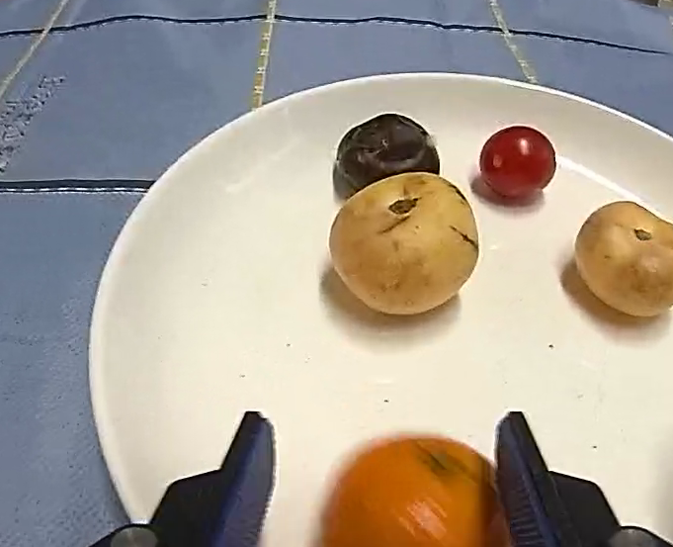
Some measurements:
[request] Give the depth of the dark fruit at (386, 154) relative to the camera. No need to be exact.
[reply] About 9 inches from the camera.
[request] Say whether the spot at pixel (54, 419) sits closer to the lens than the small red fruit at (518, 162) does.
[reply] yes
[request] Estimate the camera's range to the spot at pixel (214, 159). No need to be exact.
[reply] Maybe 8 inches.
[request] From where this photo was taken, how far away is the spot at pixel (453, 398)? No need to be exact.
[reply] The depth is 7 inches.
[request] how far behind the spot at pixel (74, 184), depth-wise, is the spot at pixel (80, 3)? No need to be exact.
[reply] 5 inches.
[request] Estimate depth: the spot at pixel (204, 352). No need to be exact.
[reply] 7 inches, roughly.
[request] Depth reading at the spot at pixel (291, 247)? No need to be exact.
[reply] Close to 9 inches.
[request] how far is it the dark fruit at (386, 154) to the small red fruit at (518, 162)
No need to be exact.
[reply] Approximately 2 inches.
